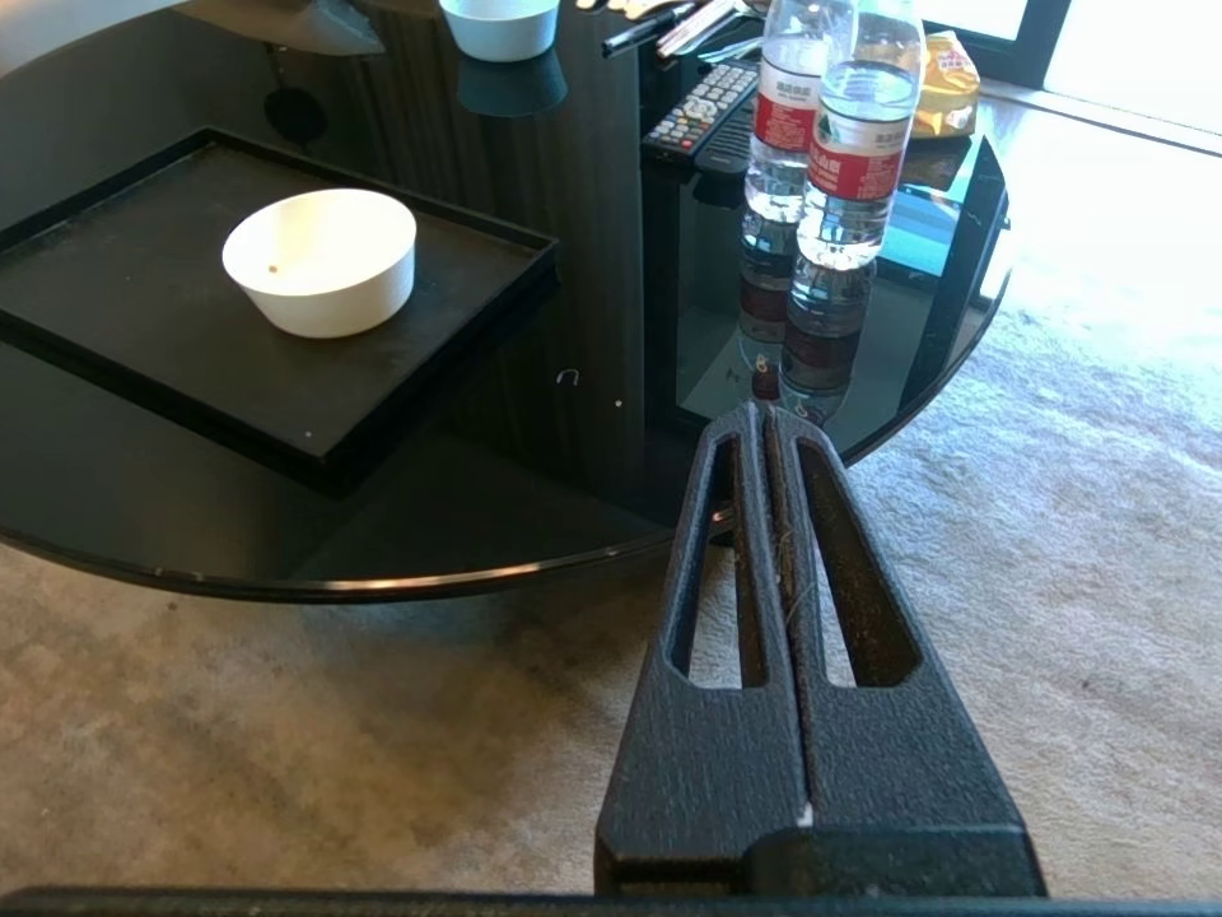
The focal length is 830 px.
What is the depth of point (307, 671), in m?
0.854
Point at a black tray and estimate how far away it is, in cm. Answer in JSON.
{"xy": [98, 288], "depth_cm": 56.8}
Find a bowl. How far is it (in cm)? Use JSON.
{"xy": [318, 252], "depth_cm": 56.4}
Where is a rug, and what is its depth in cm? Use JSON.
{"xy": [143, 736], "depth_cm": 80.3}
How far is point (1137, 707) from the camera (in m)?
0.862
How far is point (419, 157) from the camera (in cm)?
70.7
